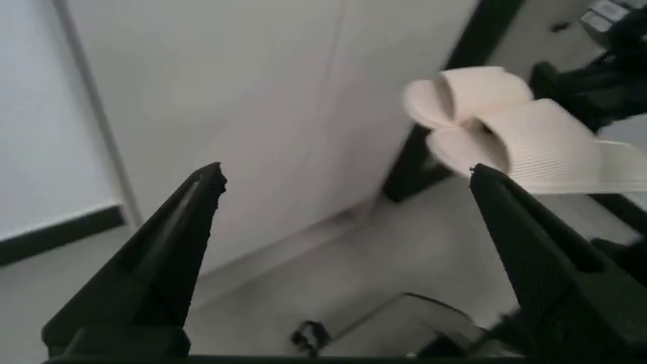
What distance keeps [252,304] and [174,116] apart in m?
0.570

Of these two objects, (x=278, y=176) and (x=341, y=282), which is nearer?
(x=278, y=176)

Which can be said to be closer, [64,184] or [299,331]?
[64,184]

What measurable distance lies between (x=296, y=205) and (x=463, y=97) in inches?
17.04

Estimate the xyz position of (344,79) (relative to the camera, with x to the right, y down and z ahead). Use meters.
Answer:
(0.038, -0.165, 0.502)

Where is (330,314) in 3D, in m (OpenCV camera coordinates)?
(0.027, 0.328, 0.837)

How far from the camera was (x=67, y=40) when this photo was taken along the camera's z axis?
0.816ft

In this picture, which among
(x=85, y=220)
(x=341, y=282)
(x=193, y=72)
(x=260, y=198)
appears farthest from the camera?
(x=341, y=282)

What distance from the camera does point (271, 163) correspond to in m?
0.527

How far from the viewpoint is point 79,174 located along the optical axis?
0.652 metres

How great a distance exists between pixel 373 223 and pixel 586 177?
0.774 meters

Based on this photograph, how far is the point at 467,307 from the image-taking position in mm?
936

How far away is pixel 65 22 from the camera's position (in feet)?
0.790

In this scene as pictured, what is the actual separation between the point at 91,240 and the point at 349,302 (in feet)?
2.133

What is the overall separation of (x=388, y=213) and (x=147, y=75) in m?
0.882

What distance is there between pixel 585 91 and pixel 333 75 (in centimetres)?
30.0

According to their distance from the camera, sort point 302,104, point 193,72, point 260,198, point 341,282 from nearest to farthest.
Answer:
point 193,72 < point 302,104 < point 260,198 < point 341,282

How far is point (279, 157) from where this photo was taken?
53.1 centimetres

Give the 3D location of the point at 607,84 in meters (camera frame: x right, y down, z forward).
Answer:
(0.271, -0.097, 0.302)

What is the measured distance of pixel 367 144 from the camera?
0.690 m

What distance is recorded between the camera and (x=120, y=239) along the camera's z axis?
31.00 inches

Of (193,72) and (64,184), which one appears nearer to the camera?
(193,72)

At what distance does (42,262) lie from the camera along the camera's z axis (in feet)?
2.360
